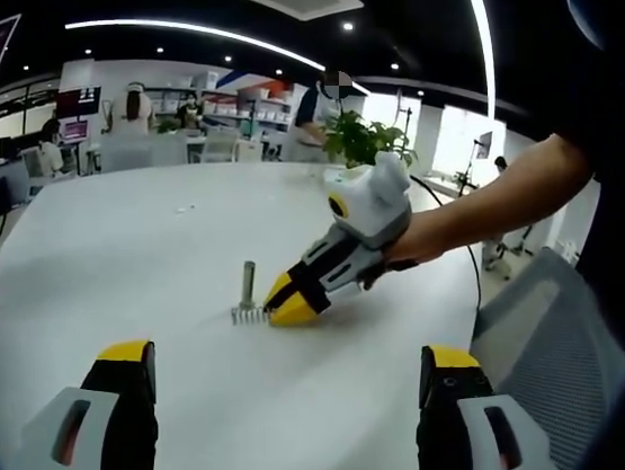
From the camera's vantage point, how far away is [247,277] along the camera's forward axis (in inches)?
9.35

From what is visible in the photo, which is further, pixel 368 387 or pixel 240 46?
pixel 240 46

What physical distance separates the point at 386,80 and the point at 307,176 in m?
4.940

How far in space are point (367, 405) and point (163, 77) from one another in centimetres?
556.2

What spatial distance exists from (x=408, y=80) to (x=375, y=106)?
43.74 inches

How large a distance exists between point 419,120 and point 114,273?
581.4cm

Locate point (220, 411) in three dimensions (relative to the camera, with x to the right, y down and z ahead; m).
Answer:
(-0.068, 0.136, 0.135)

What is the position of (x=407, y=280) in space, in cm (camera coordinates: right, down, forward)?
(16.2, 7.6, 37.9)

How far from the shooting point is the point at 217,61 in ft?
12.607

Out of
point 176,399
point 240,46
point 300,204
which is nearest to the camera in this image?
point 176,399

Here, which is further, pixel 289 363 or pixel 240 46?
pixel 240 46

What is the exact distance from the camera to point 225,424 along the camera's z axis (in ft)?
0.415

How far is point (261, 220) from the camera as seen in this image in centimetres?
50.4

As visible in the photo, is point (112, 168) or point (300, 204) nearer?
point (300, 204)

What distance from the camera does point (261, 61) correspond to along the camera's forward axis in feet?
14.165

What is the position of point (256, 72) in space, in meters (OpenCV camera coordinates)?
(-1.211, -3.715, 4.419)

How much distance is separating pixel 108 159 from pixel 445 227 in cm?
117.6

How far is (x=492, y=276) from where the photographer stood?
2418mm

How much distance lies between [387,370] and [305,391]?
88mm

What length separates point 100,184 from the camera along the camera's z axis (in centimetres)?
57.1

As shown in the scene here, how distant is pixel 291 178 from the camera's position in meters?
0.995

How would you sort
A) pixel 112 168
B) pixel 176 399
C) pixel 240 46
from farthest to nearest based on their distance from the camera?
pixel 240 46, pixel 112 168, pixel 176 399

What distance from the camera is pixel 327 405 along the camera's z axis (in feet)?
0.530
